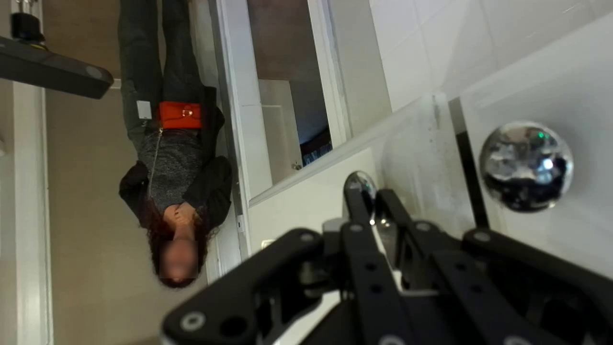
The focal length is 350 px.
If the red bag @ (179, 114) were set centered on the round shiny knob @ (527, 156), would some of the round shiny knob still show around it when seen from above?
No

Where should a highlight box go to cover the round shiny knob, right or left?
Right

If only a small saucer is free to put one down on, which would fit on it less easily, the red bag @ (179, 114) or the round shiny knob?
The red bag

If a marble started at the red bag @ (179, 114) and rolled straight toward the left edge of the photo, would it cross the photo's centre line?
No

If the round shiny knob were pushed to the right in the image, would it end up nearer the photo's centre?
No

